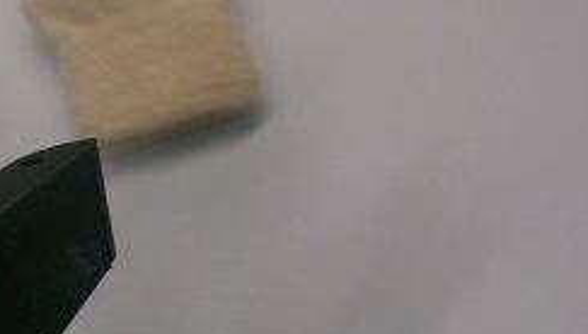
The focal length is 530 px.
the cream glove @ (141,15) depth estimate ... 21.7 centimeters
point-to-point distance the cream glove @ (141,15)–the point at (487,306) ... 17.2 centimeters
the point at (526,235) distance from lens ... 18.7 centimeters
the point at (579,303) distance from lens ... 17.2 centimeters
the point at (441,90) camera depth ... 22.3 centimeters
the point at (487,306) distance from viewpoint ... 17.4 centimeters
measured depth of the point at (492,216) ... 19.1 centimeters
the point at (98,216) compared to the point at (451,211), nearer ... The point at (98,216)
